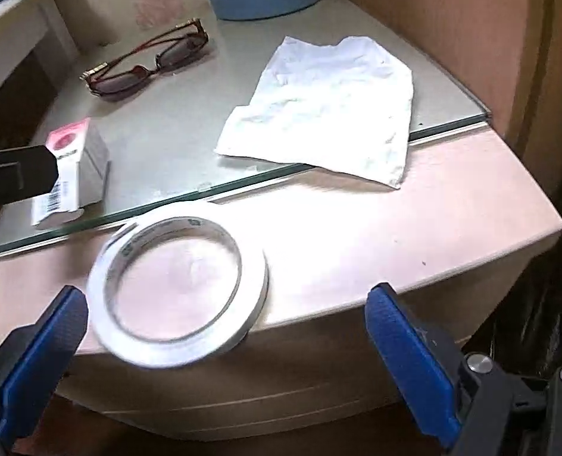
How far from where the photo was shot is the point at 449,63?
0.265m

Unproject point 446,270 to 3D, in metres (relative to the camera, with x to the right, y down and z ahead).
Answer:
(0.088, 0.024, 0.180)

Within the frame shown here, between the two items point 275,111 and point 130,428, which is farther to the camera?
point 130,428

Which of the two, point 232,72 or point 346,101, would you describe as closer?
point 346,101

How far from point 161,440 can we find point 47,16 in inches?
31.97

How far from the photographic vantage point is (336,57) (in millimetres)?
290

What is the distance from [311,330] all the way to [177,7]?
20.96 inches

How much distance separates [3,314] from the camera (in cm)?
19.7

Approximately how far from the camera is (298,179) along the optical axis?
0.231 meters

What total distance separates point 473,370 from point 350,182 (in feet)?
0.527

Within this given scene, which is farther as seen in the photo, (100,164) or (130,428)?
(130,428)

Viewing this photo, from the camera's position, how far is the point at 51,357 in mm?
82

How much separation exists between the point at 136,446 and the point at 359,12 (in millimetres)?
871

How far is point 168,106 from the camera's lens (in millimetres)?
306

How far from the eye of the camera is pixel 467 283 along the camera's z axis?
198 mm

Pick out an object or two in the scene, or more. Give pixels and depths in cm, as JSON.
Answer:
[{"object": "crumpled white paper tissue", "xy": [324, 110], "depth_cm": 25.0}, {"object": "tape roll", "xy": [178, 282], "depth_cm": 19.8}]

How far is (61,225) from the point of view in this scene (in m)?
0.229

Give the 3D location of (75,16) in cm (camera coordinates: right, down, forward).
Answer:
(-32.3, -34.0, 45.1)
